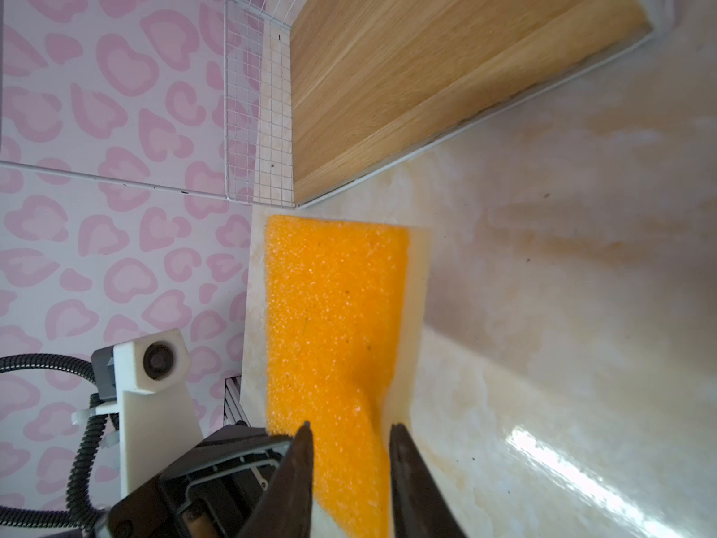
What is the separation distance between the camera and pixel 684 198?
0.114 metres

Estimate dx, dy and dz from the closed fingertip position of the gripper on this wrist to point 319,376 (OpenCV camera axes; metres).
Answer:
(-0.011, -0.011, 0.024)

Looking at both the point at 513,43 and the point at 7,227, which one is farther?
the point at 7,227

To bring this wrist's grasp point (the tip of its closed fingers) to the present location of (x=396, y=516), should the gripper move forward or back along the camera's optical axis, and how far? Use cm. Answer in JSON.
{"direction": "back", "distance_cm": 1.8}

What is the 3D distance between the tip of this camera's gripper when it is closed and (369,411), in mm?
12

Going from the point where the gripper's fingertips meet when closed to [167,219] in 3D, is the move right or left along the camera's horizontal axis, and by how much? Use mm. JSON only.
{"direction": "left", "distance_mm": 319}

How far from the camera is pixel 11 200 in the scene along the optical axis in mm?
386

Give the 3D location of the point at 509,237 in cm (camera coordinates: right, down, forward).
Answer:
(8.0, -1.6, 16.3)

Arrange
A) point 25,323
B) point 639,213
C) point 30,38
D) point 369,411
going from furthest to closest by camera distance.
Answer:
point 25,323, point 30,38, point 639,213, point 369,411

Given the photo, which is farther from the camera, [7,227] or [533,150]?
[7,227]

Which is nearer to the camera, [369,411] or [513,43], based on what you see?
[369,411]

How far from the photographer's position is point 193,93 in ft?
1.572

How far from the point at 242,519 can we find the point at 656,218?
23.0 centimetres

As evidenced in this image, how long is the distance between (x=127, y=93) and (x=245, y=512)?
1.750 feet

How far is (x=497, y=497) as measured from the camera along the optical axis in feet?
0.555

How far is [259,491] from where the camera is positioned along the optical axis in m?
0.169

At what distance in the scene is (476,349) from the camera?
17.8 cm

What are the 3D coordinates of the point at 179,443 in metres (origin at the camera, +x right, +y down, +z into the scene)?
(-0.113, 0.103, 0.186)

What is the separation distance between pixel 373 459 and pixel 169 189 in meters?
0.529

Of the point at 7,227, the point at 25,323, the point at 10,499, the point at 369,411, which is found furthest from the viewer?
the point at 10,499

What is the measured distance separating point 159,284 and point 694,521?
61.7 cm

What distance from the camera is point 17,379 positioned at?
427 mm

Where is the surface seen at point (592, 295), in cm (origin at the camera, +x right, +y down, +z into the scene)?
(10.2, 1.1, 13.5)

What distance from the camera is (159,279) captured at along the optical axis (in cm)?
50.9

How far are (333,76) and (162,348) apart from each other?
248mm

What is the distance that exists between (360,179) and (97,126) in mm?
427

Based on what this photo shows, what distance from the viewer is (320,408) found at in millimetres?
118
